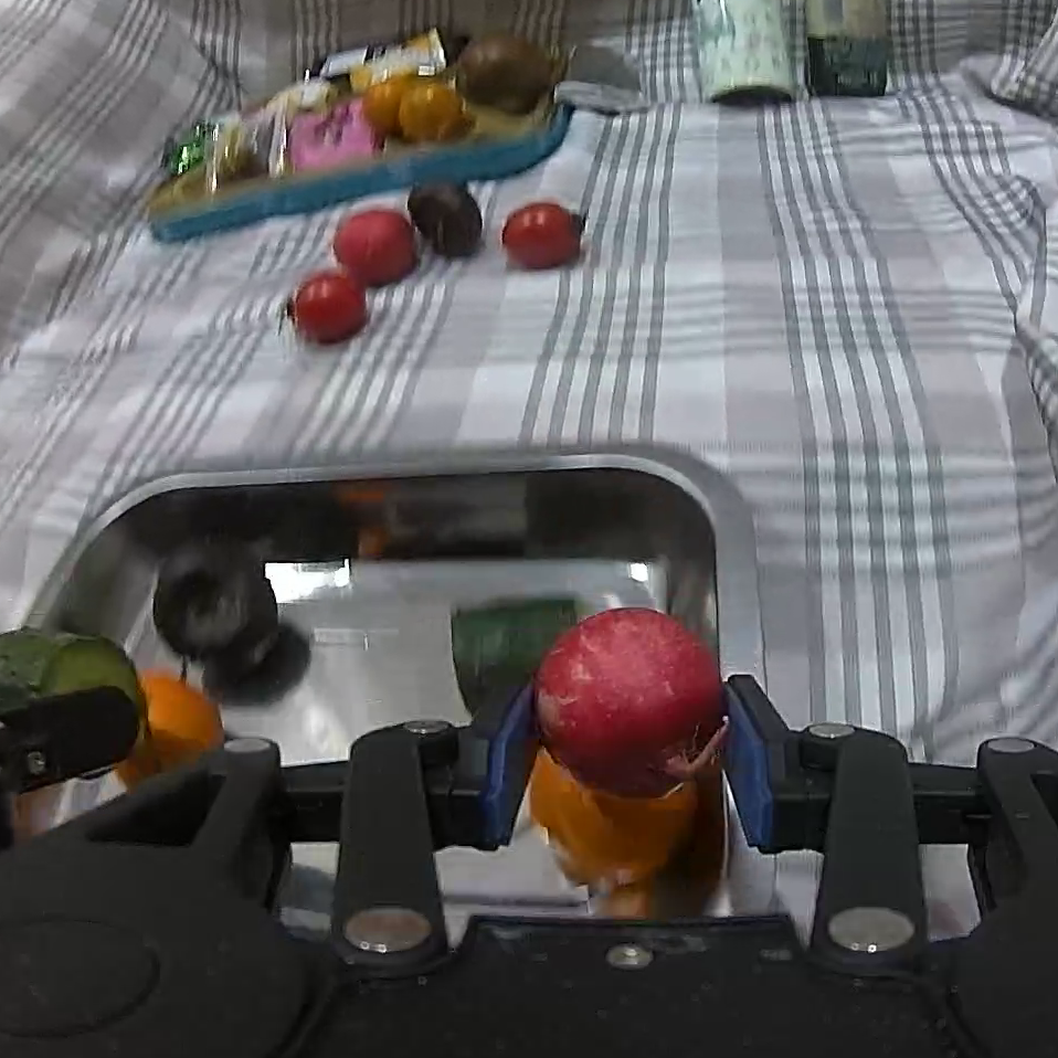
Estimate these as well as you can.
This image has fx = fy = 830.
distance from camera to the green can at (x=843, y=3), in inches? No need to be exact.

Approx. 19in

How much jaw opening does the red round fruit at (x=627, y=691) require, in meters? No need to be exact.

Approx. 0.03m

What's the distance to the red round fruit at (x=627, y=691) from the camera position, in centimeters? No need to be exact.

Approx. 13cm

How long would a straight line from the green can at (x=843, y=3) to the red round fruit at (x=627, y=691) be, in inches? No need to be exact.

Approx. 20in

